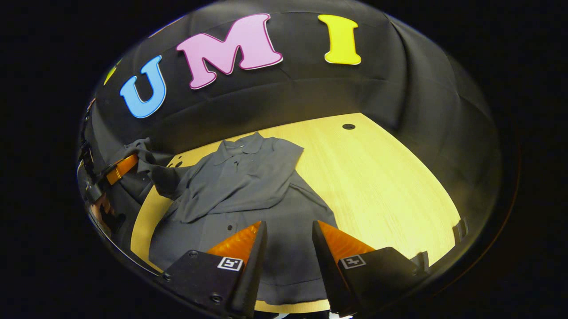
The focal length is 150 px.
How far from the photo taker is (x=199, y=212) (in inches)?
12.54

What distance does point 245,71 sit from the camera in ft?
1.307

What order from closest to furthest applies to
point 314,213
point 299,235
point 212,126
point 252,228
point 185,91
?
point 252,228 < point 299,235 < point 314,213 < point 185,91 < point 212,126

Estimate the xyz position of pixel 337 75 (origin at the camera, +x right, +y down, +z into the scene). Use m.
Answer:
(0.213, -0.405, 0.444)

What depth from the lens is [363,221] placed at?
22.9 cm

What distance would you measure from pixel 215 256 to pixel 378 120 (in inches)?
32.39

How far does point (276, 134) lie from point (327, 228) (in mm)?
523

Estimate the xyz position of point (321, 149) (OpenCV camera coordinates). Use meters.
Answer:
(0.119, -0.049, 0.448)

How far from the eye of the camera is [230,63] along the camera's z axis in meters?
0.355

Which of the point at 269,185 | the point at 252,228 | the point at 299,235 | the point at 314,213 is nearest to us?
the point at 252,228

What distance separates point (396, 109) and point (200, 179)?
960mm

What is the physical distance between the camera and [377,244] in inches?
7.03

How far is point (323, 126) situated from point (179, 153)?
0.807m

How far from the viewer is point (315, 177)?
1.182ft

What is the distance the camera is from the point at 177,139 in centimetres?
59.4

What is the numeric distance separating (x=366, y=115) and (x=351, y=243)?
73.5cm

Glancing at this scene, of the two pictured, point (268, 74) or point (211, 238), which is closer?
point (211, 238)

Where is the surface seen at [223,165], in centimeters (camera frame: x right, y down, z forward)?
(-23.2, 0.9, 50.5)

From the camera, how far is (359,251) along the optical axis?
7.5 cm

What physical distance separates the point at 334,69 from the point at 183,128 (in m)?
0.740

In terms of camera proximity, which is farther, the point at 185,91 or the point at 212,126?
the point at 212,126

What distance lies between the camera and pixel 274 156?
1.406 ft

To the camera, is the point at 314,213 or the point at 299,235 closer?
the point at 299,235
